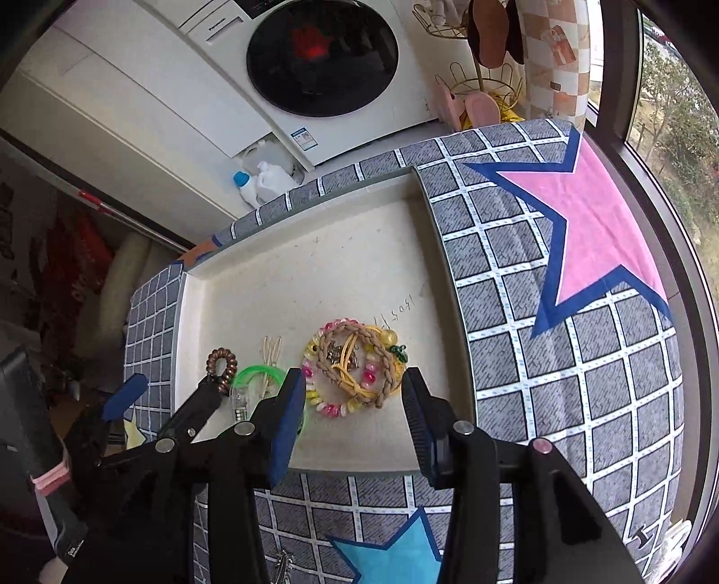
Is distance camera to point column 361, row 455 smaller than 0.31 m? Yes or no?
Yes.
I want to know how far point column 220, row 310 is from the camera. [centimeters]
29.0 cm.
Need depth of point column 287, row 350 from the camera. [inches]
9.1 in.
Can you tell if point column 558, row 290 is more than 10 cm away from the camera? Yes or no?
Yes.
